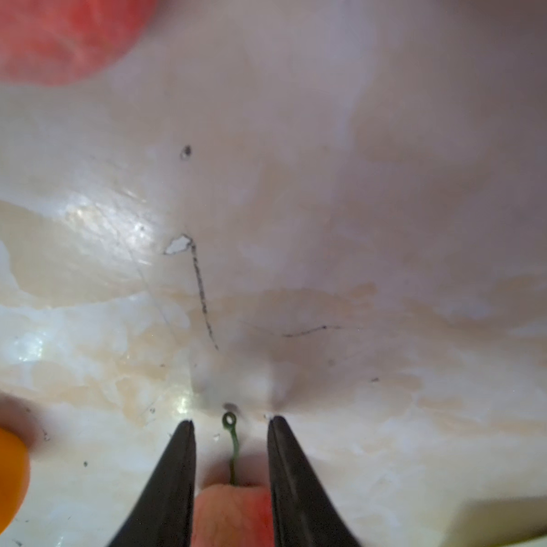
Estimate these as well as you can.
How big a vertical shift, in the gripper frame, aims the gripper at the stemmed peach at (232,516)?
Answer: 3.0cm down
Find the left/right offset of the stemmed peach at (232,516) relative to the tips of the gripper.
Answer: 0.1cm right
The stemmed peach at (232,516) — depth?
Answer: About 10.2cm
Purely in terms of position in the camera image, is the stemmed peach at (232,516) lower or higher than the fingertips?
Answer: Lower
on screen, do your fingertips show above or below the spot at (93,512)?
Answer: Above
